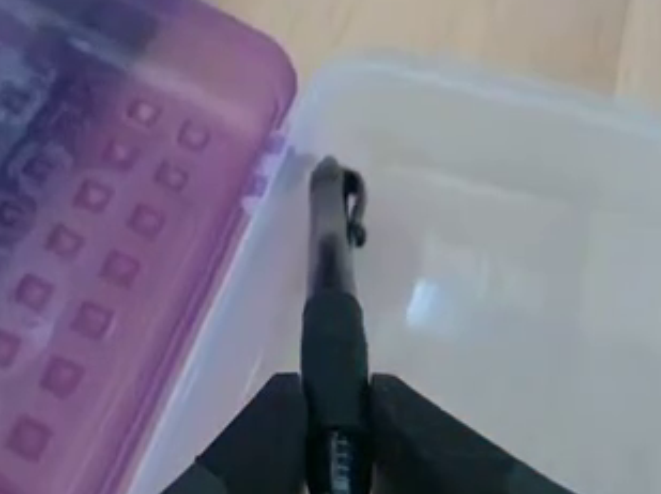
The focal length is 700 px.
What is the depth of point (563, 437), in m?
0.17
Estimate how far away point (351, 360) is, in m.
0.11
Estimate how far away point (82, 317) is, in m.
0.18
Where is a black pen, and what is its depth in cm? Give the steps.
Location: (330, 360)
Opposite edges: (300, 358), (366, 356)
Span in pixels = √((366 - 300)² + (358 - 356)²) = 66 px
Actual span ≈ 1.0 cm
Depth = focal length · actual span / span in pixels = 700 · 1.0 / 66 = 10.6 cm
